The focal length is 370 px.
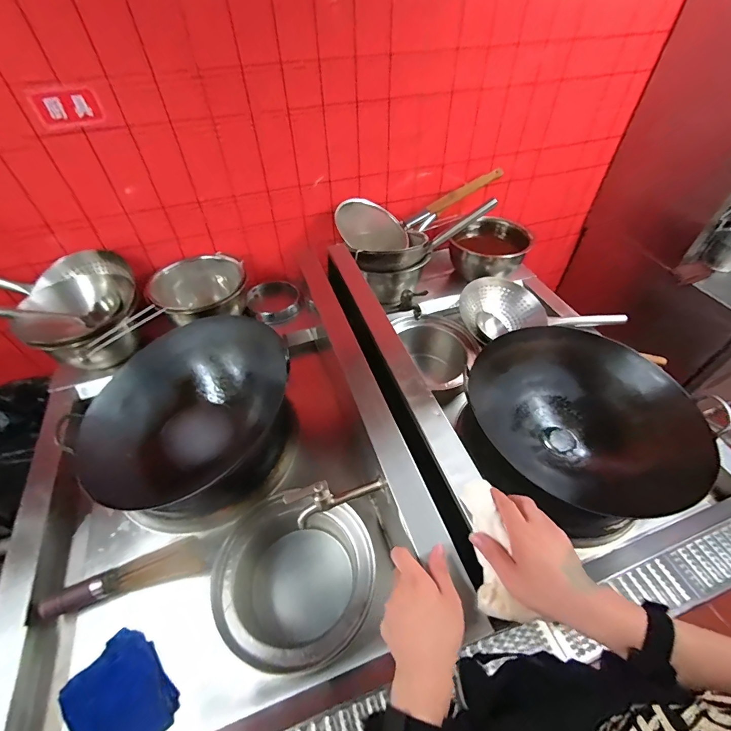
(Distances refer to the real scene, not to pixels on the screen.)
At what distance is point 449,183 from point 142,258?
1.103 meters

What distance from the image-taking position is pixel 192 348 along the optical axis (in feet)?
3.065

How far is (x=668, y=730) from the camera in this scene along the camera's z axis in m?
0.246

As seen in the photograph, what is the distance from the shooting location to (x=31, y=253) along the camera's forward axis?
3.347ft

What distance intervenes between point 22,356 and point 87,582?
0.926 m

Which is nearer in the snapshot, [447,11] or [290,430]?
[290,430]

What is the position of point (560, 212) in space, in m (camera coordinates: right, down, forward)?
(0.950, -0.743, 1.776)

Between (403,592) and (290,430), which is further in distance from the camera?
(290,430)

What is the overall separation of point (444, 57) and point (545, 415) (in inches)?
43.03

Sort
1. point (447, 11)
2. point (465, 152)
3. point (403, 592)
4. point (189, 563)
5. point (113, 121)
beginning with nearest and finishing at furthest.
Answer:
point (403, 592)
point (189, 563)
point (113, 121)
point (447, 11)
point (465, 152)

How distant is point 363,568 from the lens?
2.374 ft

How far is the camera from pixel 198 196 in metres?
1.092

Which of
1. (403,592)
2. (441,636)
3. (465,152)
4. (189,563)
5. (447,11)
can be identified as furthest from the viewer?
(465,152)

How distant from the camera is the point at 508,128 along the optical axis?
53.21 inches

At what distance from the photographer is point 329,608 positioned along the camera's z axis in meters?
0.779

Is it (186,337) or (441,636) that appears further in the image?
(186,337)

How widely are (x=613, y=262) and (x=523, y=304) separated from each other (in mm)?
841

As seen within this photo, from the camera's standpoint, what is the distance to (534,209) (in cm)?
170.9

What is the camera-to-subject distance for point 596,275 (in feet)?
6.129

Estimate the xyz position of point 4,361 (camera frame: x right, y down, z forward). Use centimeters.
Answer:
(-121.1, -1.4, 122.6)

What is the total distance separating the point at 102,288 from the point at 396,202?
3.234 ft

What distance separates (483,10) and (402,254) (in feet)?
2.406

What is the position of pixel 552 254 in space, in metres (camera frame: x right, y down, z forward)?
(0.913, -0.542, 1.781)
